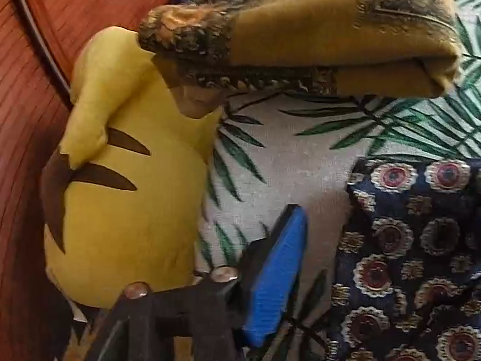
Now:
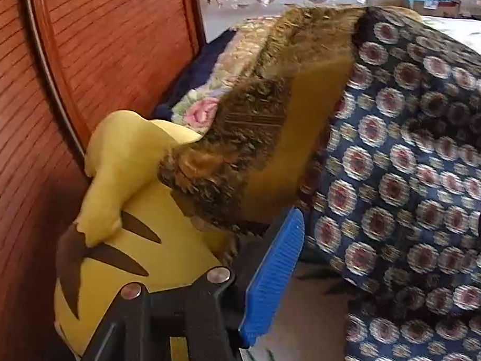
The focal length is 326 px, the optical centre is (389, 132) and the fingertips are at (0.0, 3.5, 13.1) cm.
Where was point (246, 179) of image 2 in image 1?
[236, 16]
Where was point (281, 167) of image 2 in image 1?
[276, 3]
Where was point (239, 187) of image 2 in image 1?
[228, 24]
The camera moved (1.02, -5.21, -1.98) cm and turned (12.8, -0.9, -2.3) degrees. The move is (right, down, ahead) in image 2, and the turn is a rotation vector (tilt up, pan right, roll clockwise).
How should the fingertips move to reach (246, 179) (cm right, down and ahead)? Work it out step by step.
In image 1: (236, 16)
Lens distortion: too large to triangulate
Depth ≈ 16.7 cm
Right of the camera ≈ -7.9 cm
Down from the camera ≈ 2.6 cm
From the fingertips = (right, down, depth) - fingertips = (-7.9, 2.6, 16.7) - (0.0, 3.5, 13.1) = (-7.9, -0.9, 3.6) cm
Is that point where the fingertips would close? no
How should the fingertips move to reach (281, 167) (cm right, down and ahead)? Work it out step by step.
In image 1: (276, 3)
Lens distortion: too large to triangulate
Depth ≈ 17.7 cm
Right of the camera ≈ -6.1 cm
Down from the camera ≈ 2.0 cm
From the fingertips = (right, down, depth) - fingertips = (-6.1, 2.0, 17.7) - (0.0, 3.5, 13.1) = (-6.1, -1.5, 4.6) cm
Is that point where the fingertips would close? no
